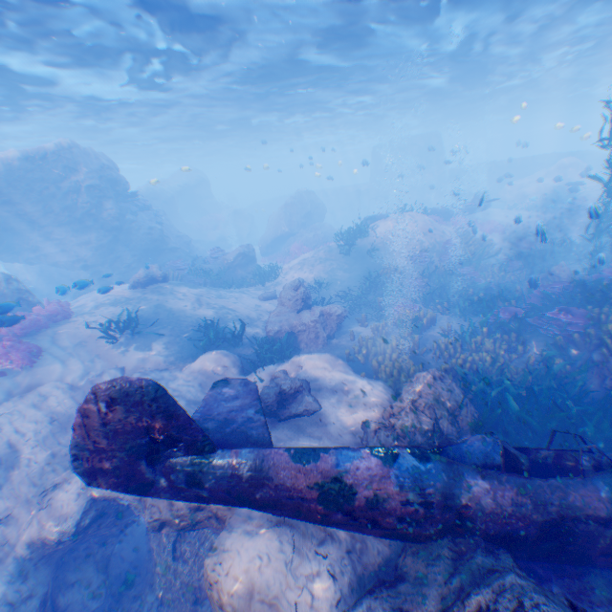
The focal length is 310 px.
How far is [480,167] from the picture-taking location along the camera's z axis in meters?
37.8

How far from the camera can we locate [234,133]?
34.2 m

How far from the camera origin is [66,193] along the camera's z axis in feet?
57.6

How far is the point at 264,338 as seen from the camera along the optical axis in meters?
11.7

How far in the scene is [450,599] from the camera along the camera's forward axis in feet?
11.5

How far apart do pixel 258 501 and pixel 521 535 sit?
3.63m

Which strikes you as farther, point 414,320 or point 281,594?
point 414,320

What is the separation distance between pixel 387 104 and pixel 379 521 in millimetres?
34798

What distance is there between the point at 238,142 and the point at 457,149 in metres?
26.7

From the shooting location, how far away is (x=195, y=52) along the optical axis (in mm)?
15039

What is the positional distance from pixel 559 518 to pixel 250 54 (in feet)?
68.7

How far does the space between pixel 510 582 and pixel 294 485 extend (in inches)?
101

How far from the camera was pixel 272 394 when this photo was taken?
735cm

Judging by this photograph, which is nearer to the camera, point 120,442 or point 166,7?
point 120,442

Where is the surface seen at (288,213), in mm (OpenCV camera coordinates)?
(-1698, -8858, 29375)

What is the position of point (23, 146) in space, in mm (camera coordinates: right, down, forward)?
(-26650, -15016, 28859)

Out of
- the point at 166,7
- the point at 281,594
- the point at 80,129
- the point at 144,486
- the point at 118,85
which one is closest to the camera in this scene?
the point at 281,594

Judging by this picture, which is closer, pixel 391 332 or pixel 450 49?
pixel 391 332

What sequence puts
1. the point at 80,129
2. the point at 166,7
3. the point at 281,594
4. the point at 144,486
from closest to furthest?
the point at 281,594, the point at 144,486, the point at 166,7, the point at 80,129

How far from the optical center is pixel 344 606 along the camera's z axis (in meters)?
4.11

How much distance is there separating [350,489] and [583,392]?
21.3ft

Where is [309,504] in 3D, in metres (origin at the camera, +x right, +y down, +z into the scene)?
(0.05, 2.84, 4.38)

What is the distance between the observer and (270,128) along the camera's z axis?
111 ft
